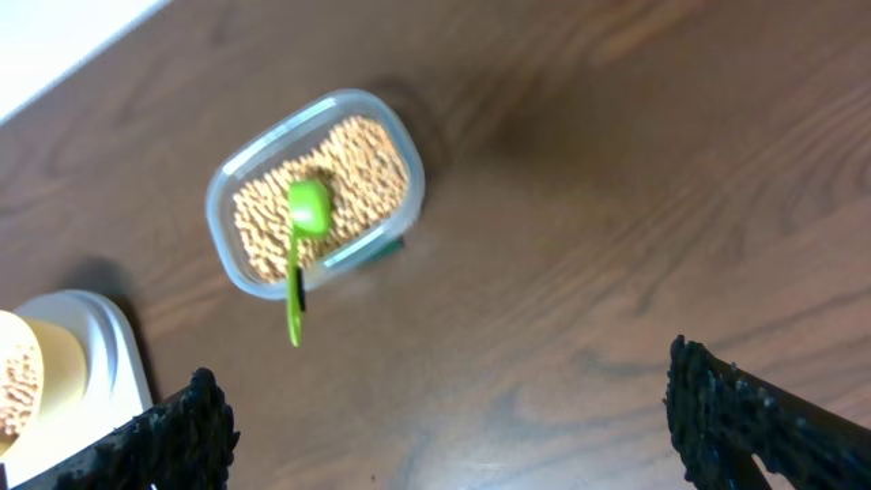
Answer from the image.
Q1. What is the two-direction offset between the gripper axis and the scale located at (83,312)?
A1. Left 30.9 cm, down 14.5 cm.

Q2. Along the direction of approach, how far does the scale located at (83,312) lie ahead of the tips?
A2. Roughly 25.2 cm.

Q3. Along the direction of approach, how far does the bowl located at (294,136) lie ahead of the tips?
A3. Roughly 26.7 cm.

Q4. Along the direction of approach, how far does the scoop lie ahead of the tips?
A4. Roughly 23.4 cm.

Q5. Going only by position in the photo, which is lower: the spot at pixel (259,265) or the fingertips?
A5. The fingertips.

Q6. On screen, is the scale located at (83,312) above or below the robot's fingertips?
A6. Above.

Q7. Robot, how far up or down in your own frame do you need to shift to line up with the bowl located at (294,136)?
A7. Up 0.5 cm.

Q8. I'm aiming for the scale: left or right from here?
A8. Left.

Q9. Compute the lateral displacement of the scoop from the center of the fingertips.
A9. Left 9.2 cm.

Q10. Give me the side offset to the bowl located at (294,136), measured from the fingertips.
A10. Left 10.6 cm.

